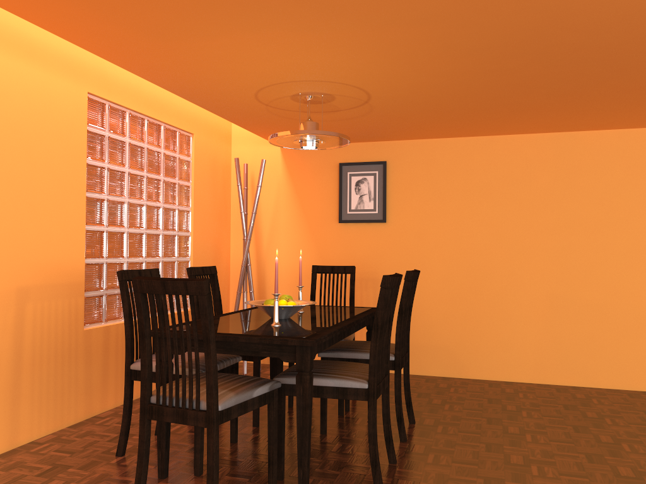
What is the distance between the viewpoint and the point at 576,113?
10.8 ft

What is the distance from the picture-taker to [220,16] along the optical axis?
197cm

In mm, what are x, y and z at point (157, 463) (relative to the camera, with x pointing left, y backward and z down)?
(689, -2327, 922)

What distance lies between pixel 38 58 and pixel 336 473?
229 cm

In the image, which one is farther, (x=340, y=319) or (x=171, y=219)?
(x=171, y=219)

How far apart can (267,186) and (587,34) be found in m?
2.75

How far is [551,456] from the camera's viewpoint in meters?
2.44

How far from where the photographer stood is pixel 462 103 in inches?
121

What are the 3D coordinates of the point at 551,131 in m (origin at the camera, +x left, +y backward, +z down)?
(-1.54, -3.78, -0.75)

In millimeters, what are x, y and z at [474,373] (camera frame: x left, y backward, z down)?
(-1064, -3939, 926)

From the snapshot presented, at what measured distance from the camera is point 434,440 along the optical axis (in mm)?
2644

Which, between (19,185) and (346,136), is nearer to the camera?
(19,185)

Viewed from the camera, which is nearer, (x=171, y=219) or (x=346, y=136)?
(x=346, y=136)

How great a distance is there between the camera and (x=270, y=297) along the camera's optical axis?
440cm

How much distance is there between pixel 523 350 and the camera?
12.6 feet

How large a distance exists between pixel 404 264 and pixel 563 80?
1795 millimetres

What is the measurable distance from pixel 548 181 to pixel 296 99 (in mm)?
1886

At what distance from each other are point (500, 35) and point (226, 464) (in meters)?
2.03

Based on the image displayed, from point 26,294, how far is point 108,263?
59 cm

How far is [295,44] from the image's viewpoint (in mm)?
2231

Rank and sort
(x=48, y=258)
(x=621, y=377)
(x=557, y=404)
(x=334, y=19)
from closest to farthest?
(x=334, y=19), (x=48, y=258), (x=557, y=404), (x=621, y=377)

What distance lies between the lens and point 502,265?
3895 mm

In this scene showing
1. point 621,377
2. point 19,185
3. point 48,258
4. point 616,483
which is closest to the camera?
point 616,483
